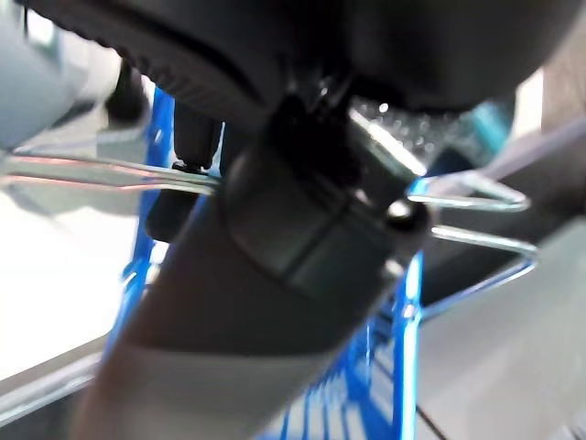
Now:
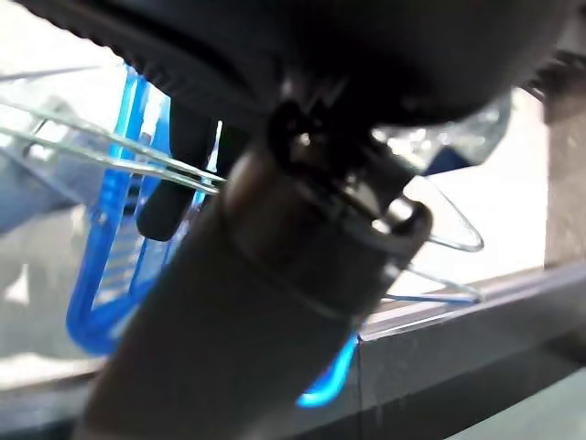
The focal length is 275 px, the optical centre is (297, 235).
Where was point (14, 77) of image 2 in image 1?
out of view
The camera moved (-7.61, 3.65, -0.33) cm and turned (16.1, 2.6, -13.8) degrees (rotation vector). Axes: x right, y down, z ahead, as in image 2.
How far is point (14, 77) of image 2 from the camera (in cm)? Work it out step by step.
In image 1: out of view, so can't triangulate
Estimated depth ≈ 37.1 cm
